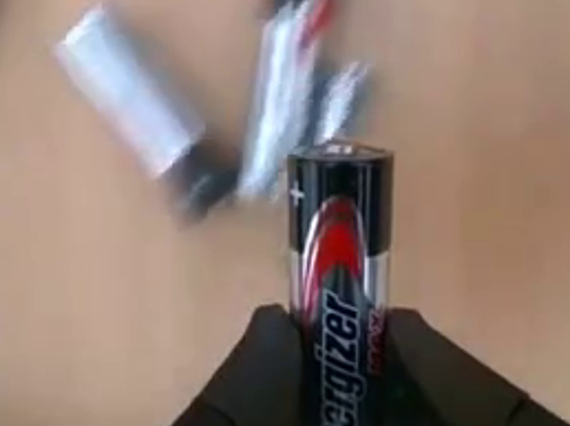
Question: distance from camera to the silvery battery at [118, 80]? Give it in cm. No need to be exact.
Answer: 16

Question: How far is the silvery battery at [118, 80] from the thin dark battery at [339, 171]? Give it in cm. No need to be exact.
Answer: 9

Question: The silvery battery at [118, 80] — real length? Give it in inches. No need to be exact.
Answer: 2

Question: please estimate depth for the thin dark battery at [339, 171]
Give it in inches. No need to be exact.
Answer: 3

